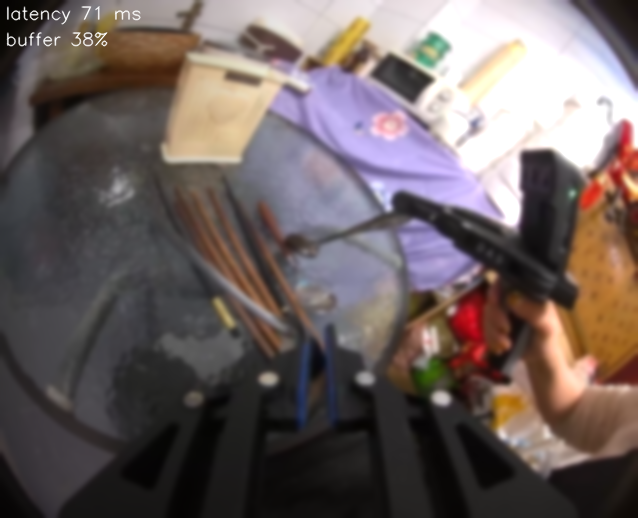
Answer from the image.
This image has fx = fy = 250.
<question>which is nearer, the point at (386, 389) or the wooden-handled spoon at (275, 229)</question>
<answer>the point at (386, 389)</answer>
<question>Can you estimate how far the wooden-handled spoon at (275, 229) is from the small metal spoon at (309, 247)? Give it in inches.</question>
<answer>2.0 inches</answer>
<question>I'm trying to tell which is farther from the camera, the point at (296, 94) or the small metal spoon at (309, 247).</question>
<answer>the point at (296, 94)</answer>
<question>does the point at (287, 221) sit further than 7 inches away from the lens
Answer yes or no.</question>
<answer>yes</answer>
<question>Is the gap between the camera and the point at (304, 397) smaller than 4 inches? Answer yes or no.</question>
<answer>yes</answer>
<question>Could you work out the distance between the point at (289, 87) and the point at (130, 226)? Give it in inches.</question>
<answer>32.7 inches</answer>
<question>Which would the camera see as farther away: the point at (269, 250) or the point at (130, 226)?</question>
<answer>the point at (269, 250)</answer>
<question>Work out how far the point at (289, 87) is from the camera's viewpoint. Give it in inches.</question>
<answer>28.7 inches</answer>
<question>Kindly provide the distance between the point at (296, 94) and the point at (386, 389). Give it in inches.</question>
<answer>38.6 inches</answer>
